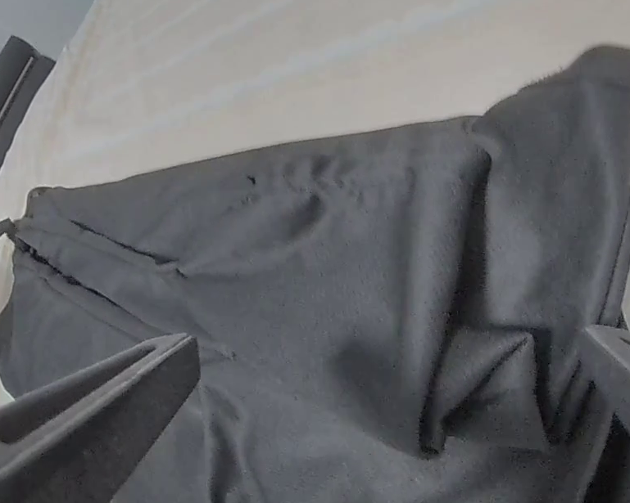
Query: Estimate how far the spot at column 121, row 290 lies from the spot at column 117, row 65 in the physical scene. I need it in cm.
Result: 39.2 centimeters
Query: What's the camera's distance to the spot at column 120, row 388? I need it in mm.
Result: 78 millimeters
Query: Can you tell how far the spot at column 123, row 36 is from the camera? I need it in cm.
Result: 58.2 centimeters
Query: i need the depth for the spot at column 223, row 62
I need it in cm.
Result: 31.8 centimeters
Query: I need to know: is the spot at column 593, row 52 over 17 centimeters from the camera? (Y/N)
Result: N
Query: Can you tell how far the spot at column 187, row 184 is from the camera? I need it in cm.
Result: 27.5 centimeters
